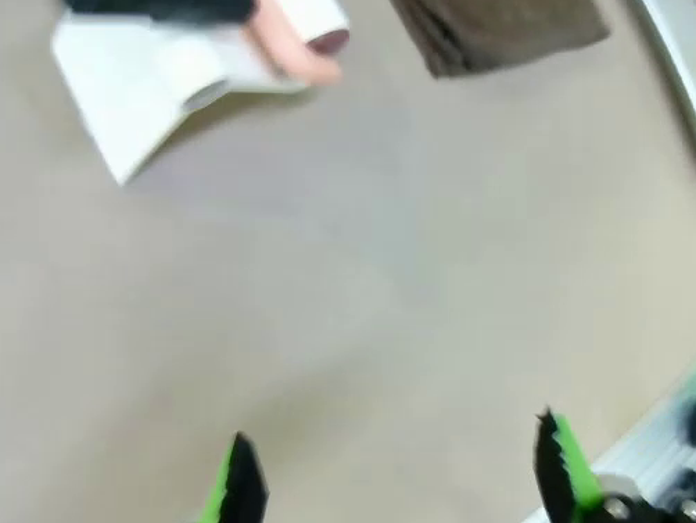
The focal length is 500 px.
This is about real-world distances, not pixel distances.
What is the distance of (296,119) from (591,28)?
23.8 centimetres

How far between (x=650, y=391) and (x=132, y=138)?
0.439 metres

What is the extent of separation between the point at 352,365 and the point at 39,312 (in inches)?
7.47

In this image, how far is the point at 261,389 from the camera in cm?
28.4

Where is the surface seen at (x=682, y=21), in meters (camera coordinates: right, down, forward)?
(0.329, -0.254, 0.387)

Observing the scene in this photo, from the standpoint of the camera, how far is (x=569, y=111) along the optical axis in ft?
1.120

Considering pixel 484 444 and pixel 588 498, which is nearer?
pixel 588 498

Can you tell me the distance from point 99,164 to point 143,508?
0.204 metres

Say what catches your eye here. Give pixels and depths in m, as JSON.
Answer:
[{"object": "table", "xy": [343, 315], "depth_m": 0.297}]

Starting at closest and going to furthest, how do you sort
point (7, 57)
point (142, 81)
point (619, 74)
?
1. point (142, 81)
2. point (7, 57)
3. point (619, 74)

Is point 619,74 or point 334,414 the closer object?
point 334,414

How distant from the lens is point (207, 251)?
27.5 centimetres

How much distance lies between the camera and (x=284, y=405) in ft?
0.944

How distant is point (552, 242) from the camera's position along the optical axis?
1.112 feet

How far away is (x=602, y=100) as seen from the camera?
35.2 cm

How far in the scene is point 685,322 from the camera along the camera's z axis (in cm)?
38.7

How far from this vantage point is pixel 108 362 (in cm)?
25.9

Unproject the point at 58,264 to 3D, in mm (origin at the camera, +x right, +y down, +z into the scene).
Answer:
(-163, -2, 251)
